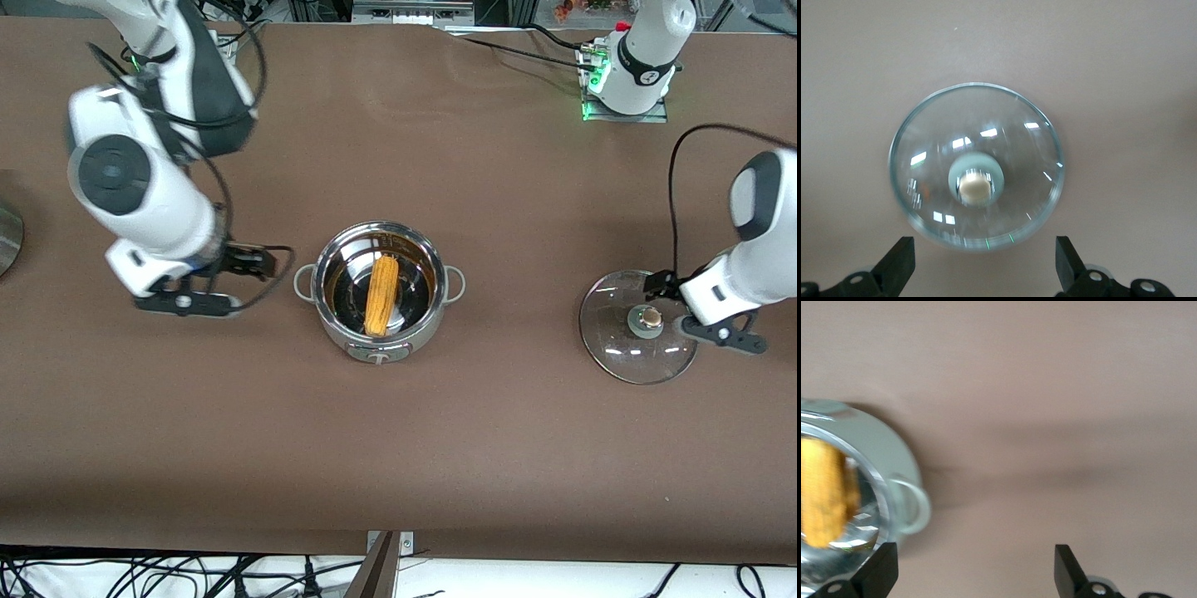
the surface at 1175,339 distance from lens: 15.6 inches
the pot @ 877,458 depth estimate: 12.2 inches
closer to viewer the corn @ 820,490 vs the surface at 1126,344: The corn @ 820,490
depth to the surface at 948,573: 18.6 inches
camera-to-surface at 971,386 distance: 15.8 inches
